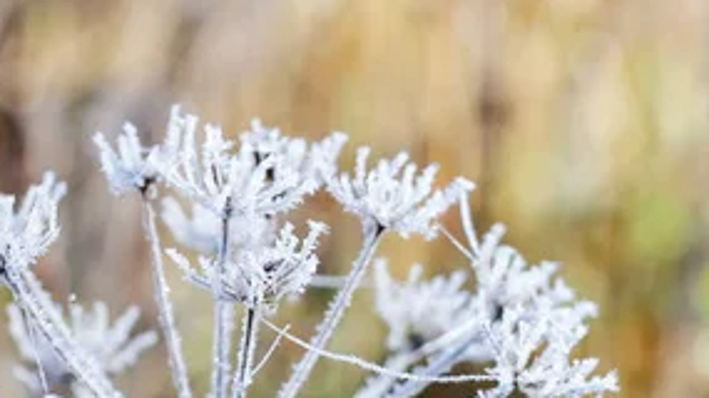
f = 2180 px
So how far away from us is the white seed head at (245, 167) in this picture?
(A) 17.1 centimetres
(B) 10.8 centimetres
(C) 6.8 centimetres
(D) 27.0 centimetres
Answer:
(A) 17.1 centimetres
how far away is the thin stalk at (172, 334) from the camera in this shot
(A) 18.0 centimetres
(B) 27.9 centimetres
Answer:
(A) 18.0 centimetres
